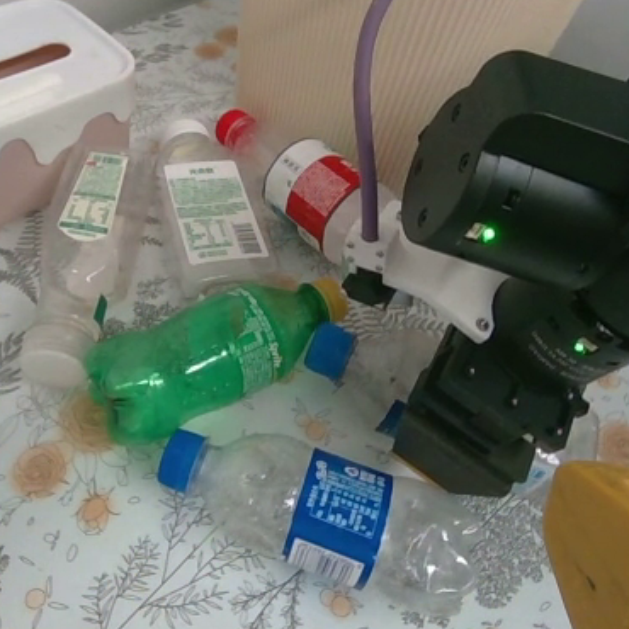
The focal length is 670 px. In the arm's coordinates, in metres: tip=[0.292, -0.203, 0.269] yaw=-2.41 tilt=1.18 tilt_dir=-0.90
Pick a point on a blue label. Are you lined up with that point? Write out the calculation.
Blue label: at (345, 514)
Going straight down, the gripper lands: below the image
Gap right in the image ≈ 0.071 m
Gap up in the image ≈ 0.079 m
Image right, in the arm's axes = (cos(yaw), sin(yaw)) = (cos(-2.41), sin(-2.41)) = (-0.744, -0.668)
Image up, in the arm's axes = (-sin(yaw), cos(yaw)) = (0.668, -0.744)
Move = gap right × image right + gap up × image up = 0.071 × (-0.744, -0.668) + 0.079 × (0.668, -0.744) = (0.000, -0.106) m
Target = tip + move = (0.292, -0.203) + (0.000, -0.106) = (0.292, -0.309) m
Length of the move = √(0.000² + (-0.106)²) = 0.106 m
Lined up (within 0.02 m)? 0.106 ≥ 0.02, so no
